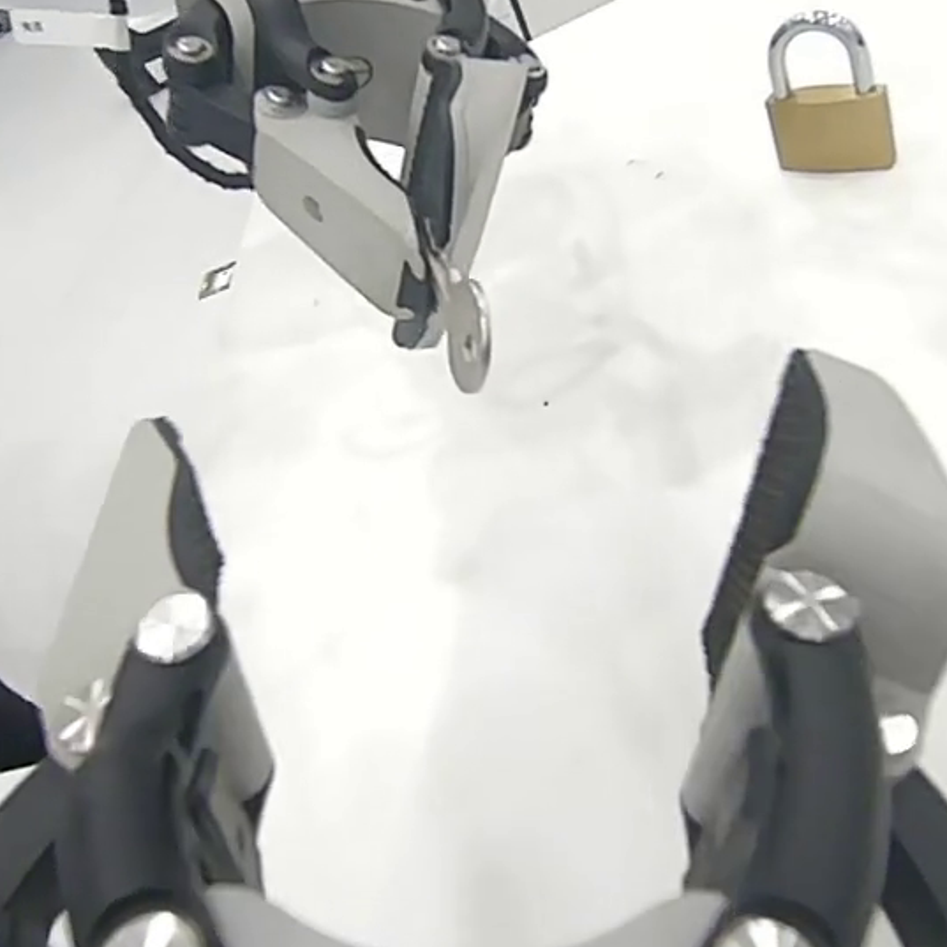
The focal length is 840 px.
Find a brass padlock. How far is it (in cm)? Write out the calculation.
Location: (822, 127)
Endpoints: (770, 97), (882, 87)
Apparent size = sqrt((882 - 770)^2 + (97 - 87)^2) = 112 px
Actual size ≈ 4.1 cm
Distance from the camera = focal length * actual size / apparent size = 840 * 4.1 / 112 = 30.7 cm
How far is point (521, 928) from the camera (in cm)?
19.2
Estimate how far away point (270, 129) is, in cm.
17.5
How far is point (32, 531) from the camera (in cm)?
199.2
